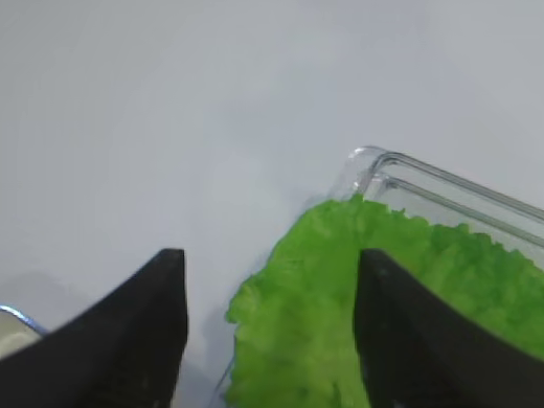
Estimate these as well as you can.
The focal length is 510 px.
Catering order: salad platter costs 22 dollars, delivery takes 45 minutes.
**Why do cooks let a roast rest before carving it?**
Resting helps the meat keep its juices when it is cut.

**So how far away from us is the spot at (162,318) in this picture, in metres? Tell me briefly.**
0.100 meters, roughly.

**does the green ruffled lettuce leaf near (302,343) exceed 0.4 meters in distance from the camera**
no

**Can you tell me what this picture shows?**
Two dark gripper fingers are spread over a ruffled green leaf that looks like lettuce, next to the edge of a clear container on a pale surface.

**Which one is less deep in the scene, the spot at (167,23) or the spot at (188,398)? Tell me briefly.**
The spot at (188,398), it seems.

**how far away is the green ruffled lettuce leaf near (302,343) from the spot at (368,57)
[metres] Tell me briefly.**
0.192 meters

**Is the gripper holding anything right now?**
It doesn't appear to be holding anything, as its two dark fingers are spread apart.

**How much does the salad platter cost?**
The salad platter costs 22 dollars.

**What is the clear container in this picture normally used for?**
A clear container like this is normally used for holding or storing things, such as food.

